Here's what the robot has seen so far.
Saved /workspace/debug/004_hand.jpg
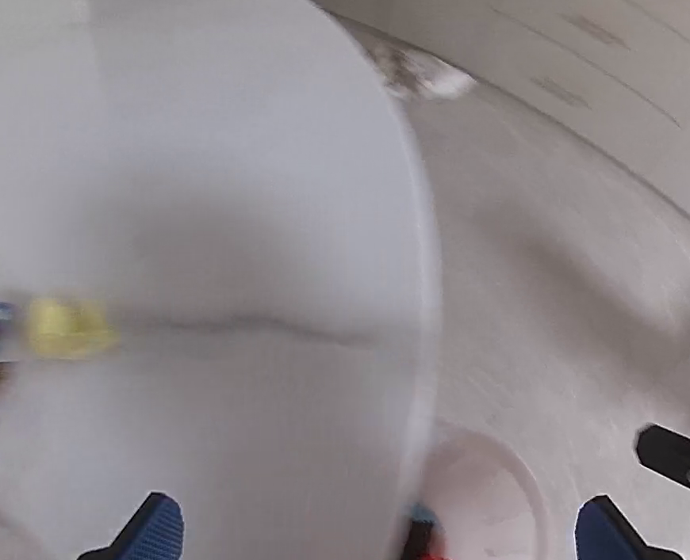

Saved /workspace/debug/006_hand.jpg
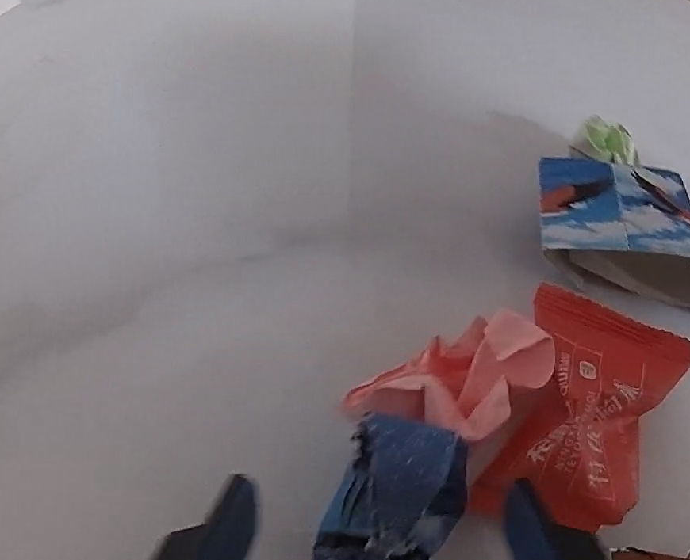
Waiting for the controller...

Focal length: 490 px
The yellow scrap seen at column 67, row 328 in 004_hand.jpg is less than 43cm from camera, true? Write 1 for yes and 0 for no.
1
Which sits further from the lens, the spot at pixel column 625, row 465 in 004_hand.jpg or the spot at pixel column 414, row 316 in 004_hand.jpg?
spot at pixel column 625, row 465 in 004_hand.jpg
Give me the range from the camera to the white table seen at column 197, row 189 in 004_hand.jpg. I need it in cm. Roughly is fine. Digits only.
33
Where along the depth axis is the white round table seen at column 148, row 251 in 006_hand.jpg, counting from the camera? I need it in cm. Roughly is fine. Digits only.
18
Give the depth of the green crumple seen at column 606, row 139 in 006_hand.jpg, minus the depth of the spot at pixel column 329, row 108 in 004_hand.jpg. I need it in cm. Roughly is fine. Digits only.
-21
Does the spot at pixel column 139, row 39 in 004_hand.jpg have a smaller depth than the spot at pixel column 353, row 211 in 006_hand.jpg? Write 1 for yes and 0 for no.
0
